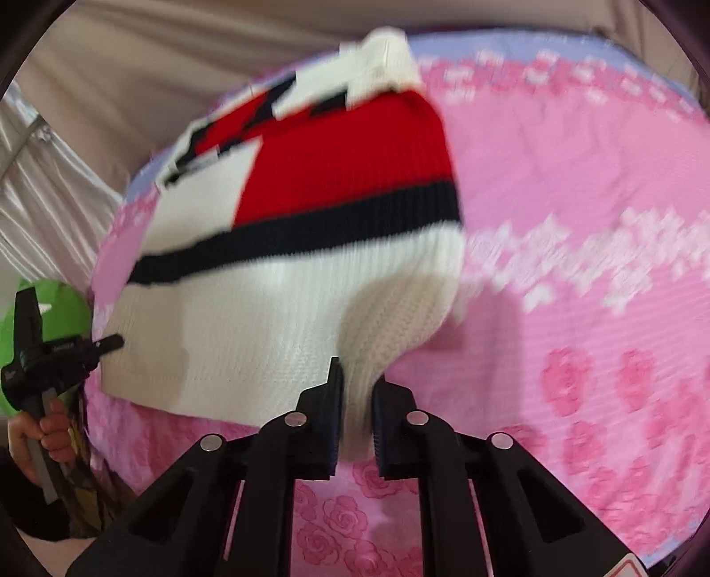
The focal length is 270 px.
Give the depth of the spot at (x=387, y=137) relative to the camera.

The spot at (x=387, y=137) sits about 0.21 metres away.

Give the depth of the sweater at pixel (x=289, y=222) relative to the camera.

The sweater at pixel (x=289, y=222) sits about 0.21 metres away.

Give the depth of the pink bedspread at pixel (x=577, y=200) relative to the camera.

The pink bedspread at pixel (x=577, y=200) sits about 0.14 metres away.

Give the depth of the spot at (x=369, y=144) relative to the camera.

The spot at (x=369, y=144) sits about 0.21 metres away.

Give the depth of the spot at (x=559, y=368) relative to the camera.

The spot at (x=559, y=368) sits about 0.12 metres away.

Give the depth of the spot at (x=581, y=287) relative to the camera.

The spot at (x=581, y=287) sits about 0.13 metres away.

